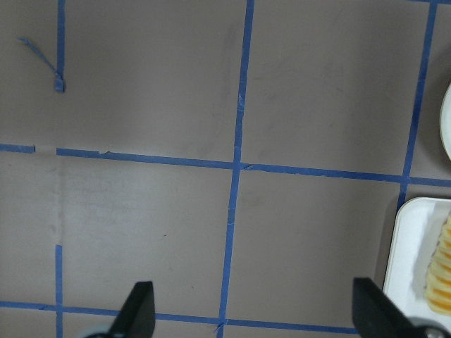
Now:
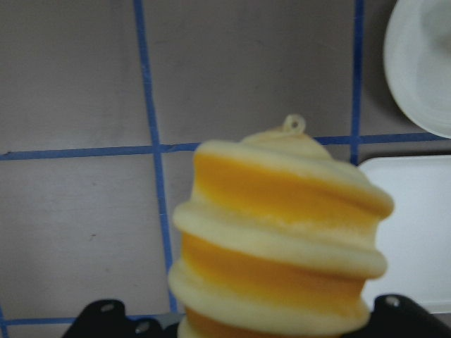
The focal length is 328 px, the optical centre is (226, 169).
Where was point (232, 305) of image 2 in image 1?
moved
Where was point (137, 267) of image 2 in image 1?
[198, 269]
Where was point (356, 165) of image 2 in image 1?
[404, 202]
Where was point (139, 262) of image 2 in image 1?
[201, 265]
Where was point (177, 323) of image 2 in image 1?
on the gripper
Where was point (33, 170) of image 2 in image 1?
[125, 170]
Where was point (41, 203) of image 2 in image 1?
[125, 200]
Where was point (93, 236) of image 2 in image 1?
[164, 235]
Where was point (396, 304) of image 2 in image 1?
on the gripper
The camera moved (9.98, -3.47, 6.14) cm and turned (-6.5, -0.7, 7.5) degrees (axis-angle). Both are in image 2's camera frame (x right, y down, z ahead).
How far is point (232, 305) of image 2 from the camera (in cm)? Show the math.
Match in image 1: it moved, so can't triangulate
Estimated depth ≈ 10.3 cm
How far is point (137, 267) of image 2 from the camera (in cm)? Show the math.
Match in image 1: (198, 269)
Lens distortion: small
Corrected for the turn = (198, 269) rotated by (6.5, 0.7, -7.5) degrees = (213, 232)
Disparity in x = 213 - 137 = 76 px
Pixels from centre = 213 - 226 = -13 px
Depth = (focal length × move right - pixels from centre × move ahead) / disparity = (328 × 9.98 - (-13) × 6.14) / 76 = (3273.44 - (-79.82)) / 76 = 3353.26 / 76 = 44.1 cm
